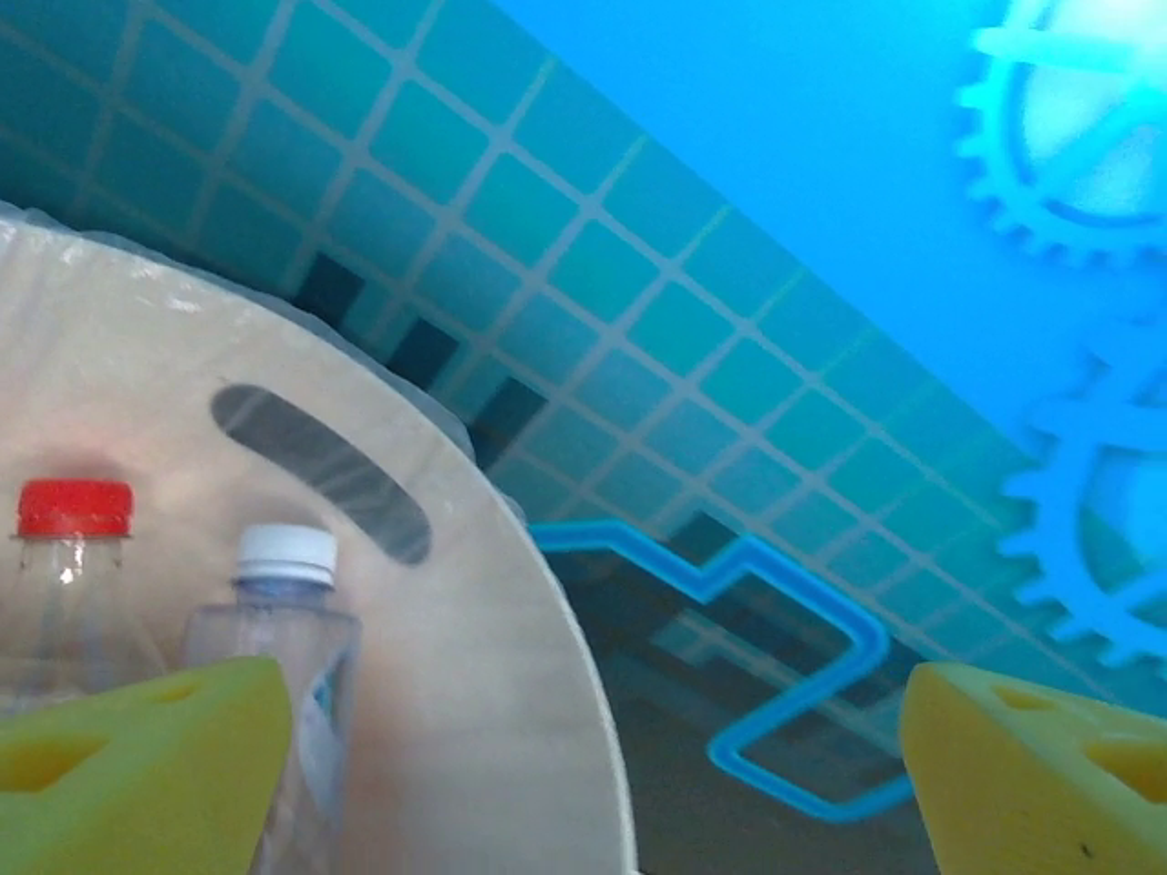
**What's the actual width across the red cap at (59, 509) in centimetres? Round it.**
2

**Before I go further, how long is the ribbed white cap at (274, 551) in centimetres? Round it.**
3

**Before the grasp: does the ribbed white cap at (274, 551) fit within a 4 centimeters grip aperture? (Y/N)**
Y

